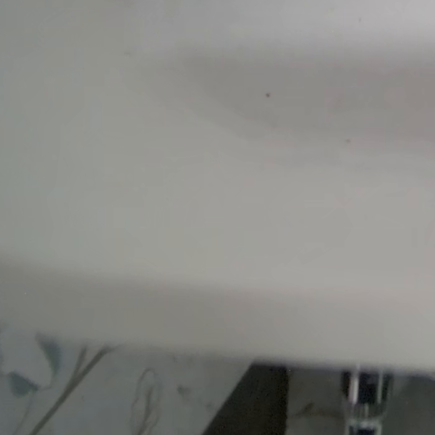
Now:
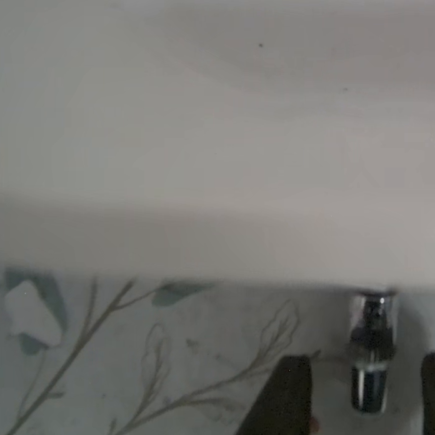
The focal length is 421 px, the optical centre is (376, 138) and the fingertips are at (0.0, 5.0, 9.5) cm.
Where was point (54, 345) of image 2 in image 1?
[43, 387]
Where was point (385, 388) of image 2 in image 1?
out of view
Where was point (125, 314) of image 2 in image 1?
[118, 357]
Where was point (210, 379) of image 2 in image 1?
[200, 429]
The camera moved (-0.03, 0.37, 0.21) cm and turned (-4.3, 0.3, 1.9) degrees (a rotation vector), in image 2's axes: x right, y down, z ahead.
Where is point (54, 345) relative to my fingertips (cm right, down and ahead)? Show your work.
In image 1: (43, 387)
Lens distortion: small
Without the rotation = (43, 387) rotated by (4.3, -0.3, -1.9) degrees = (61, 357)
Disparity in y = 357 − 345 = 12 px
Pixels from centre = 357 − 138 = 219 px
Depth = (focal length × move down − pixels from centre × move ahead) / disparity = (421 × 0.37 − 219 × 0.21) / 12 = (155.77 − 45.99) / 12 = 109.78 / 12 = 9.1 cm
Right of the camera ≈ -6.9 cm
Down from the camera ≈ 4.3 cm
From the fingertips = (right, down, depth) − fingertips = (-6.9, 4.3, 9.1) − (0.0, 5.0, 9.5) = (-6.9, -0.7, -0.4) cm
Between the fingers? no
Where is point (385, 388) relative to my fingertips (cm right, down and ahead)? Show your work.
In image 1: out of view, so can't triangulate
Depth ≈ 9.4 cm
Right of the camera ≈ 0.2 cm
Down from the camera ≈ 5.3 cm
From the fingertips = (right, down, depth) − fingertips = (0.2, 5.3, 9.4) − (0.0, 5.0, 9.5) = (0.2, 0.3, -0.1) cm
Between the fingers? yes
